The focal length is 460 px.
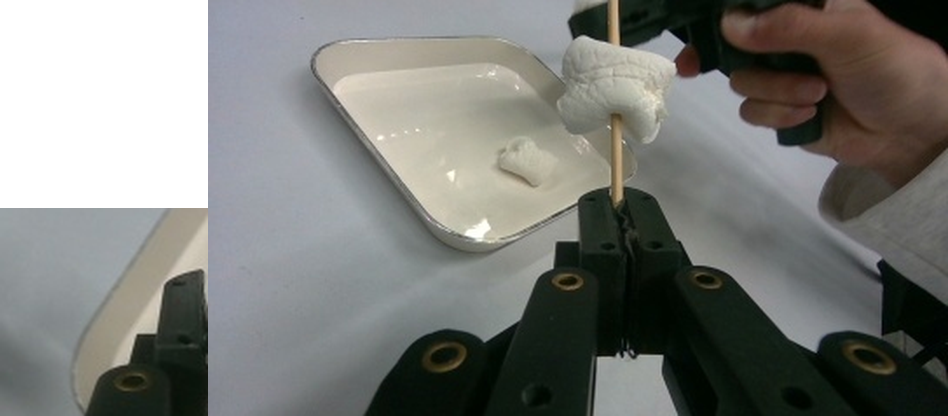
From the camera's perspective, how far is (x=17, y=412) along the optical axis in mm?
248

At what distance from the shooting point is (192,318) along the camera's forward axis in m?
0.088

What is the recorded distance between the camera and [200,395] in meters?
0.079

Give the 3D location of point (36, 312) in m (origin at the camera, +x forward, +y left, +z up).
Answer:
(0.271, 0.036, 0.000)

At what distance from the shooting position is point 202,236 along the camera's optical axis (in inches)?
8.37

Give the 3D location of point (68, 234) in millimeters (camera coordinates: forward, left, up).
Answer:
(283, 20, 47)

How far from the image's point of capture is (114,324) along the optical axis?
0.213m

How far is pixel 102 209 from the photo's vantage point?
0.272m

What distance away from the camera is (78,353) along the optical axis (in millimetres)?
209

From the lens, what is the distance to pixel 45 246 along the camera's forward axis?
292 mm

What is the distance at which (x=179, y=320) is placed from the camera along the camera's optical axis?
88 millimetres
